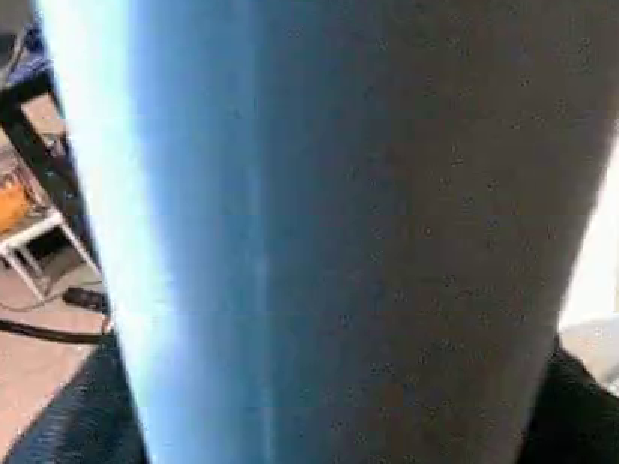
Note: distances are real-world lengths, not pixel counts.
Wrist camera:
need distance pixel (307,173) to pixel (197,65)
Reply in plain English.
About 1.0 centimetres apart.
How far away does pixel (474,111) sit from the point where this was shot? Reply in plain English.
That's 4.1 centimetres.
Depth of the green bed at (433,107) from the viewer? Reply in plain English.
I can't find the green bed in this picture.
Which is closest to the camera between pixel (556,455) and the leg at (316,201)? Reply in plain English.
The leg at (316,201) is nearer.
